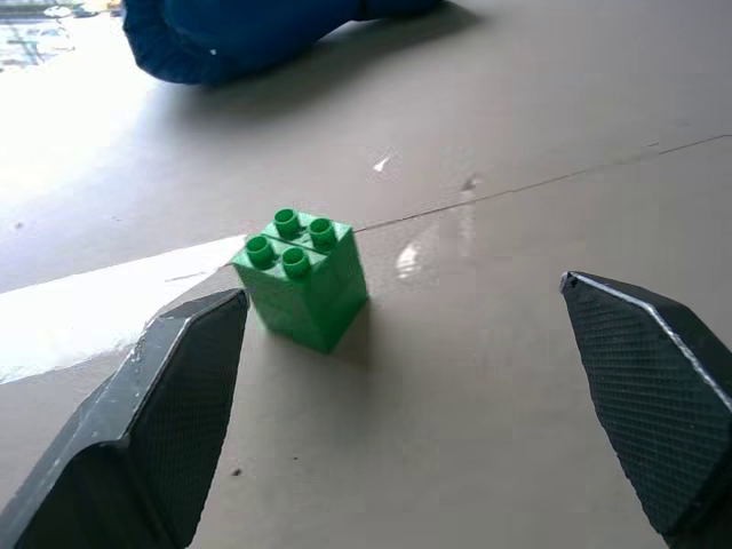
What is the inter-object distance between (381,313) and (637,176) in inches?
5.79

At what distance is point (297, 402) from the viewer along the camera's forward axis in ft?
0.535

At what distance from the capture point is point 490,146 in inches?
10.48

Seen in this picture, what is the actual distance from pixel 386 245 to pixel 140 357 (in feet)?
0.524

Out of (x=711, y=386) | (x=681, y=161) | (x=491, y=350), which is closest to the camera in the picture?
(x=711, y=386)

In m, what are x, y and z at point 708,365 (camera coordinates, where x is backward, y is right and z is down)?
(-0.062, 0.048, 0.013)

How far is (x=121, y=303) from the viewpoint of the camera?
0.734ft

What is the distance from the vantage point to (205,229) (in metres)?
0.259

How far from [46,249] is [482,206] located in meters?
0.261

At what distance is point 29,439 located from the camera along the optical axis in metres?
0.173

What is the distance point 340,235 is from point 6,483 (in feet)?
0.494

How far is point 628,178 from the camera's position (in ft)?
0.728

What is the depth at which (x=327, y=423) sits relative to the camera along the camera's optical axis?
6.07 inches

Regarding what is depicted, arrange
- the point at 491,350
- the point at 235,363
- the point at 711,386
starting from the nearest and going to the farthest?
the point at 711,386 < the point at 235,363 < the point at 491,350

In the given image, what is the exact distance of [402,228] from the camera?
0.743ft

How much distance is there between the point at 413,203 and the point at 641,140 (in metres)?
0.130

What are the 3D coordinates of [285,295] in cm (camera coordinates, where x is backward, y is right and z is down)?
(-16.2, -2.9, 0.7)

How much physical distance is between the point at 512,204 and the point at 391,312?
0.290 feet

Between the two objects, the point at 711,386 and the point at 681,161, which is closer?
the point at 711,386

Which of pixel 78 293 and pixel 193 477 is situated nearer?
pixel 193 477

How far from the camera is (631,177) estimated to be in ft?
0.728

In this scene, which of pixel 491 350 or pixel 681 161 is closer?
pixel 491 350

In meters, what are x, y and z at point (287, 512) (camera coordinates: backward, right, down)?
(-0.130, -0.023, 0.069)
